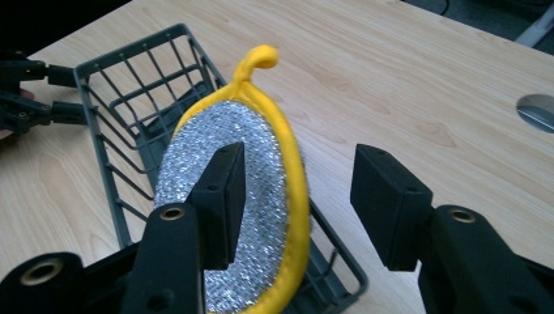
Question: In the actual world, the surface at column 88, row 237 is how far from the surface at column 374, row 20? Reply in plain English.
Answer: It comes to 40.3 centimetres.

Question: What's the additional depth of the surface at column 503, row 139 compared with the surface at column 426, row 229? Reply in plain English.
Answer: The gap is 18.3 centimetres.

Question: Is the surface at column 88, row 237 farther from the camera than the surface at column 209, row 29?
Answer: no

Question: Which has the lower depth value, the surface at column 345, row 183 or the surface at column 374, row 20? Reply in plain English.
Answer: The surface at column 345, row 183 is nearer the lens.

Question: How far back from the lens is the surface at column 442, row 35? Reply in plain English.
Answer: I'd say 33.9 centimetres.

Question: Could you work out the distance between the surface at column 209, row 29 and the surface at column 442, row 35? Reply in plain English.
Answer: My estimate is 29.9 centimetres.

